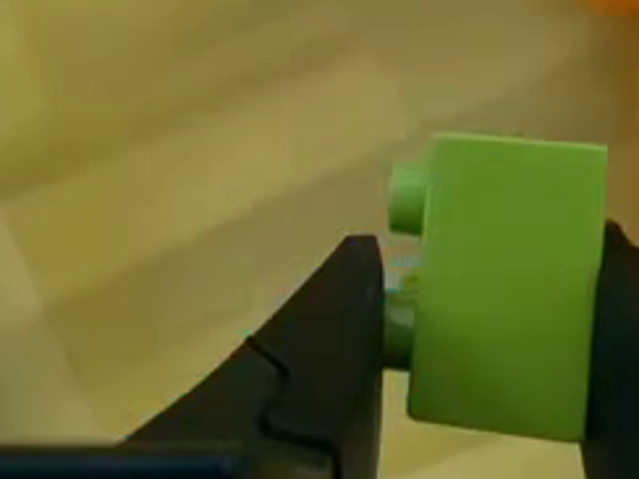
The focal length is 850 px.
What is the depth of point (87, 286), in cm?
22.3
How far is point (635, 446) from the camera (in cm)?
7.4
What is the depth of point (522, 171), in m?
0.09
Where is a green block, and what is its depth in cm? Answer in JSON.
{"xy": [501, 197], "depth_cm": 9.1}
